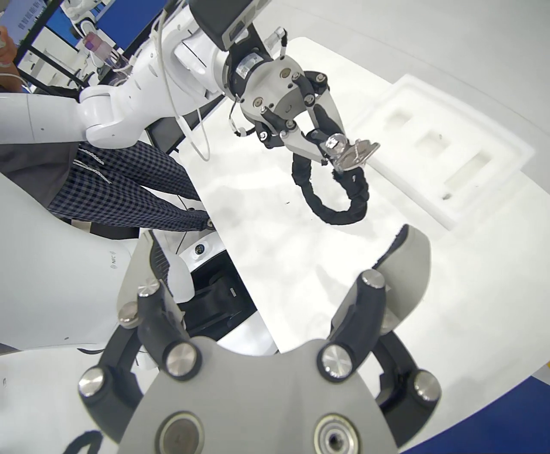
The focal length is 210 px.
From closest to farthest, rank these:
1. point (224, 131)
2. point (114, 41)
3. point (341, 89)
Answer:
point (341, 89) → point (224, 131) → point (114, 41)

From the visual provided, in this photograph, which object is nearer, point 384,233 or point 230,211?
point 384,233

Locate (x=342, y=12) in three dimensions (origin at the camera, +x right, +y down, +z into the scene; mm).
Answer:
(609, -1605, 1481)

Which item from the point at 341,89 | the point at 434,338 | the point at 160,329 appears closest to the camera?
the point at 160,329

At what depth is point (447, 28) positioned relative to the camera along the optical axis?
3.591 ft

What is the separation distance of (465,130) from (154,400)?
1.873ft

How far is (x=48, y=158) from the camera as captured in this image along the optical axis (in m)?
0.58

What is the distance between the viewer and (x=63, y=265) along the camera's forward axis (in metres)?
0.29

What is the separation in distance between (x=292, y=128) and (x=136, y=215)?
86.4 centimetres

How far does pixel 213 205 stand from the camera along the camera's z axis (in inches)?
24.80

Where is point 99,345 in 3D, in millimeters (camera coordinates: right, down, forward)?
(-289, 222, 338)

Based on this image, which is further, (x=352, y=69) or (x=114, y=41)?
(x=114, y=41)

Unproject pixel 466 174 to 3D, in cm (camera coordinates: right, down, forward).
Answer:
(37.7, -8.1, 35.4)

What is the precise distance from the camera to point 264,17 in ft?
6.17

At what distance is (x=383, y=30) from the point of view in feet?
4.21

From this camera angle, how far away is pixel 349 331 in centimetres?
6.3

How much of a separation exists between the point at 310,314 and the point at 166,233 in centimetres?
141.7

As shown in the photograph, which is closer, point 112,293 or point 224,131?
point 112,293

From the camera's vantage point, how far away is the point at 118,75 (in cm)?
94.6

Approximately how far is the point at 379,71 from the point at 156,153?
4.555ft

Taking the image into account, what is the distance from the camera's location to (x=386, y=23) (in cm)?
128.7

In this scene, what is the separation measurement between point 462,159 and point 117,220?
109.2cm

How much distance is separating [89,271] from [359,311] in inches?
16.34
